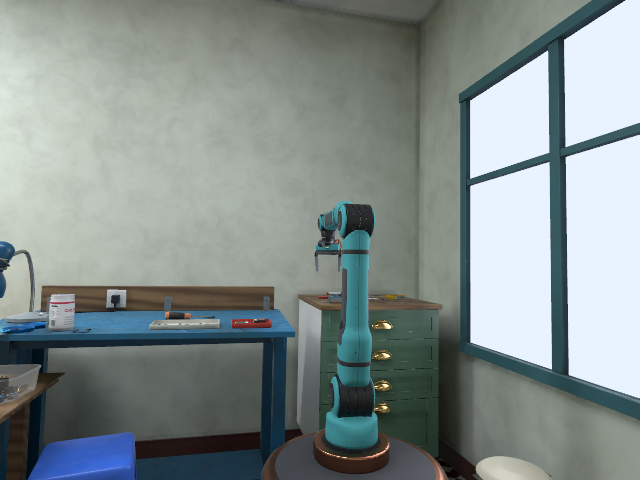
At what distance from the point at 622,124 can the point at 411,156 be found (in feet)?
4.73

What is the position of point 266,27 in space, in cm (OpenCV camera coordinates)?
(-32.9, -130.5, 250.6)

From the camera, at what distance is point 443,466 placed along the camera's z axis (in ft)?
7.25

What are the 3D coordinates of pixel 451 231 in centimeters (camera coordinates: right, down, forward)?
(73.9, -4.8, 229.3)

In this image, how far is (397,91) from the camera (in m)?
2.69

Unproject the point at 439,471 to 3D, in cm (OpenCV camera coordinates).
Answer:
(37.7, 73.1, 128.8)

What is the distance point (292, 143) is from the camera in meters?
2.51

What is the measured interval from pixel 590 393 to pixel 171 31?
8.745 feet

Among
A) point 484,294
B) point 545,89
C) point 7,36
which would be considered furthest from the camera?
point 7,36

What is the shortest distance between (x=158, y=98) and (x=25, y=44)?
71.6 centimetres

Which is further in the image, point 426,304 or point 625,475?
point 426,304

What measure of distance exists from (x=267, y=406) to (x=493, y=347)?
113.5cm

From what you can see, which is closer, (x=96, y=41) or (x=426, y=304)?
(x=426, y=304)

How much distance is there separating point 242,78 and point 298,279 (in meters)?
1.26

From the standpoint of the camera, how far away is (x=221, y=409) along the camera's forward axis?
233.6 centimetres

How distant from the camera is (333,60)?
259.6 centimetres

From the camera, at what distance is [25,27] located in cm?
220.1

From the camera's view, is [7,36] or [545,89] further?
[7,36]

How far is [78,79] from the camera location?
7.377ft

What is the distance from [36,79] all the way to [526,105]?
246.8cm

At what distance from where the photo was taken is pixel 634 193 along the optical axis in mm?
1261

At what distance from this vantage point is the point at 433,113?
8.321 ft

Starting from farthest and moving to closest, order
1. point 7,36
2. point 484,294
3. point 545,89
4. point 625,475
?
point 7,36 > point 484,294 > point 545,89 > point 625,475
